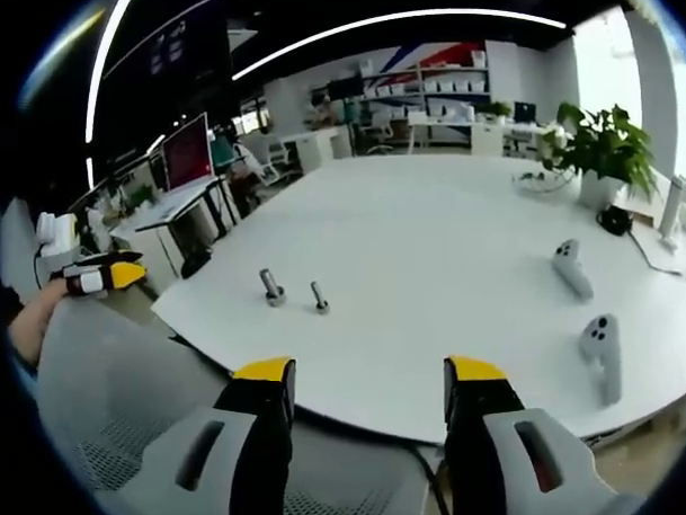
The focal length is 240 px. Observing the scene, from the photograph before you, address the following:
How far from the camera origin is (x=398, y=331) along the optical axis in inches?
12.12

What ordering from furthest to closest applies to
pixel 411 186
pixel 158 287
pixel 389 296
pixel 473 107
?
pixel 473 107 > pixel 158 287 > pixel 411 186 > pixel 389 296

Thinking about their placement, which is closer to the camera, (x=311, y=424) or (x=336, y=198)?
(x=311, y=424)

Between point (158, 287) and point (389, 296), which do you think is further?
point (158, 287)

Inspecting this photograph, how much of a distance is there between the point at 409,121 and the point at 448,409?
3039mm

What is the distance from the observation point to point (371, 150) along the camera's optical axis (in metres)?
4.433

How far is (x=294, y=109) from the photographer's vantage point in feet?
18.019

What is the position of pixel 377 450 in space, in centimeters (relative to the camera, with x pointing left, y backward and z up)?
(-3.2, -18.6, -20.1)

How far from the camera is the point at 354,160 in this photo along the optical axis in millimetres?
1174

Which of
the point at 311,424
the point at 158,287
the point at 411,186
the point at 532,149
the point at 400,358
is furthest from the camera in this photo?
the point at 532,149

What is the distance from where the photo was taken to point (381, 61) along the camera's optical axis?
4139 mm

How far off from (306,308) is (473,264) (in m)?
0.299

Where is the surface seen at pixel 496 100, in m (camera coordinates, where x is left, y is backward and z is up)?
(-3.139, -3.396, 3.300)

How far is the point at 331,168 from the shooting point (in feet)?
3.706

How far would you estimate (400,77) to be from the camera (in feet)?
13.593

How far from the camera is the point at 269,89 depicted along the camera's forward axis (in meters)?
5.275

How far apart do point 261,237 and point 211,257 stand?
168mm

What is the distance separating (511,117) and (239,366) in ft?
12.846

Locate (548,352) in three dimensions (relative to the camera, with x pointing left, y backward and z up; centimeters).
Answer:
(-26.3, -20.4, -12.6)

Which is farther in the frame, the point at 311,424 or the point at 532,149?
the point at 532,149

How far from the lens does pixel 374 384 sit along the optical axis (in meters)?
0.252

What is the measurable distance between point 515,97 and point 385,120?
306.1cm

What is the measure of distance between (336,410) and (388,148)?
5.066m
